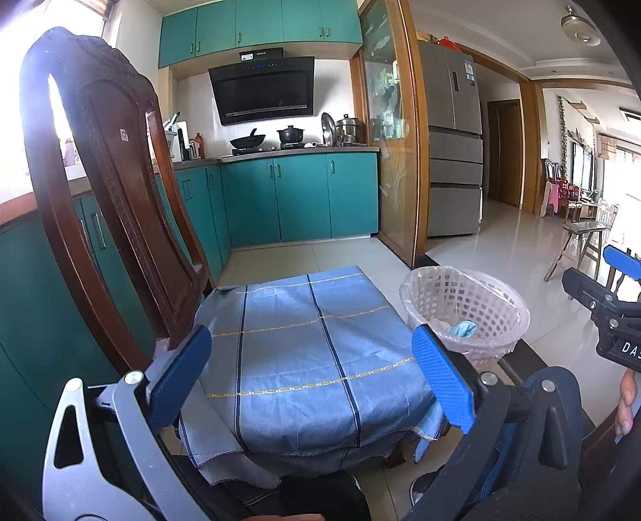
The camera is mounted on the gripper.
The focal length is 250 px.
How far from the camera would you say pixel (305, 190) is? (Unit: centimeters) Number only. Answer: 192.4
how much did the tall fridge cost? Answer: can't tell from the photo
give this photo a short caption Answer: kitchen with teal cabinets and a blue cloth
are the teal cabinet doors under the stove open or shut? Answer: shut
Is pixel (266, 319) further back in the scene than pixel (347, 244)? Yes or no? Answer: no
